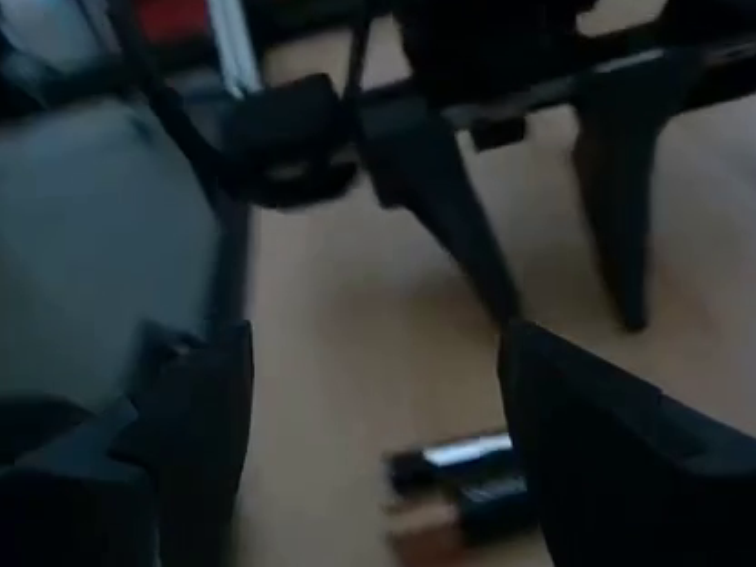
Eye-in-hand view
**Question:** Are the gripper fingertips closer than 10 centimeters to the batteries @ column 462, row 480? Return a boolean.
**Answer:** True

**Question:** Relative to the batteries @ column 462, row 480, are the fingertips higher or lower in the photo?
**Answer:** Higher

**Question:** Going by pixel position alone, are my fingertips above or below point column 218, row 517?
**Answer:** Above

